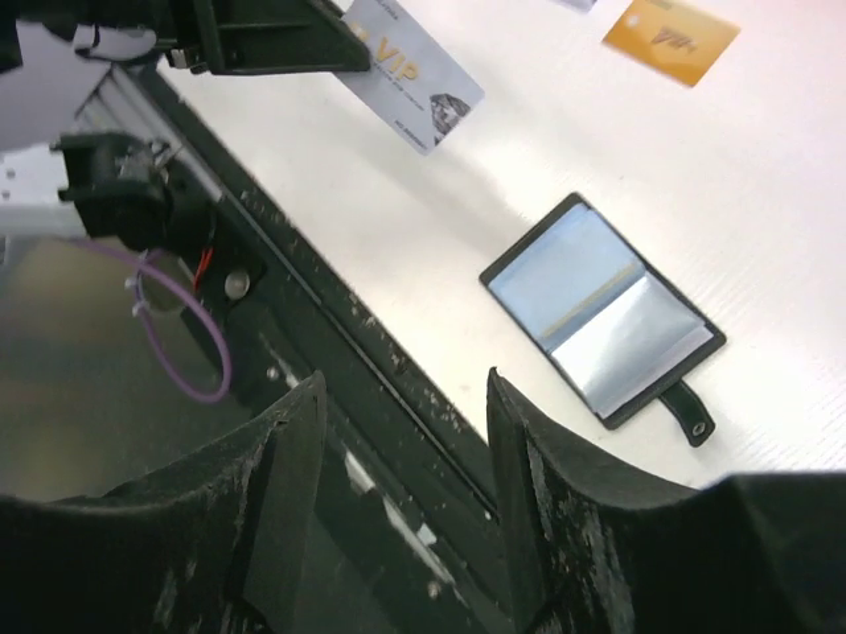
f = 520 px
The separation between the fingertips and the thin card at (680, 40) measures 0.40 m.
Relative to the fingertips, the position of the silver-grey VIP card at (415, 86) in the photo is higher.
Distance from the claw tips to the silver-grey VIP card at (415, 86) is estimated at 0.21 m.
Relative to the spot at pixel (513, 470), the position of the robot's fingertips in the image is higher.
